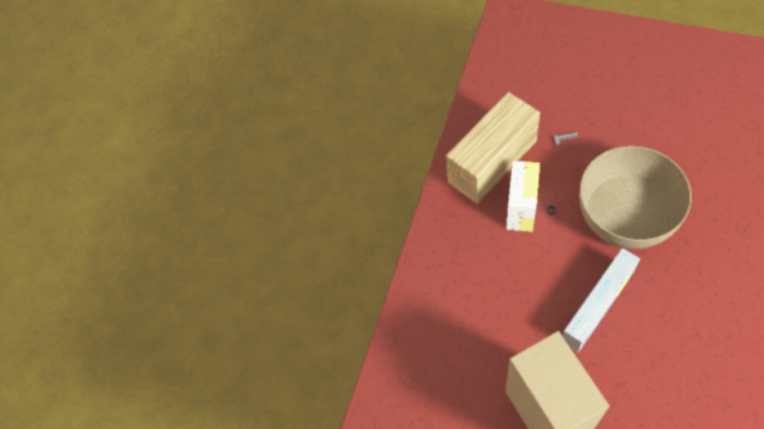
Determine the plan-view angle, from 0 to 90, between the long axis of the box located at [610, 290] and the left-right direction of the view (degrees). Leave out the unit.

52

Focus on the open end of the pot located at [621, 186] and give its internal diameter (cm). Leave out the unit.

14.6

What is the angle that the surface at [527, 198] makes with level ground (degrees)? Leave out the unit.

0

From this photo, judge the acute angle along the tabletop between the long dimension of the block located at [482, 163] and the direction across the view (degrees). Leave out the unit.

47

